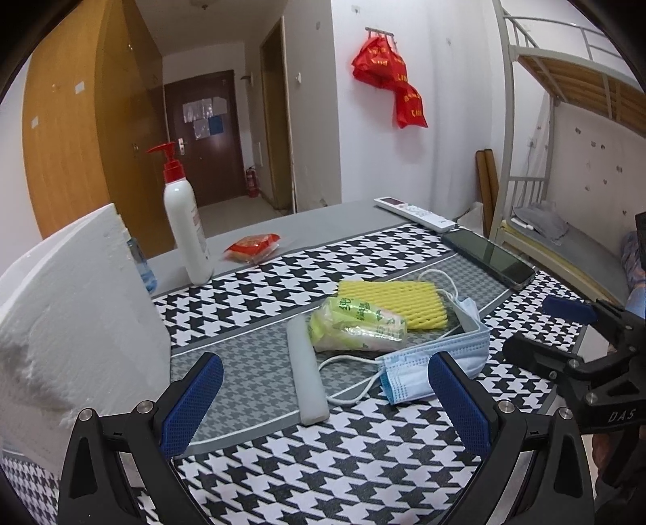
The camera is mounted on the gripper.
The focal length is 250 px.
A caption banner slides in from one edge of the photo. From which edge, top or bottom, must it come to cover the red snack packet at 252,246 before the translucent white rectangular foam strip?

top

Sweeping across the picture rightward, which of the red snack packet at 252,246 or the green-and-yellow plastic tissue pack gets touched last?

the green-and-yellow plastic tissue pack

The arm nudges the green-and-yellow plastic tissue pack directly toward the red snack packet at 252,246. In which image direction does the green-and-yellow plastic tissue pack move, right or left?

left

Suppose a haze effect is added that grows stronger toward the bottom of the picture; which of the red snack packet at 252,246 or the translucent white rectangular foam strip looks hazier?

the translucent white rectangular foam strip

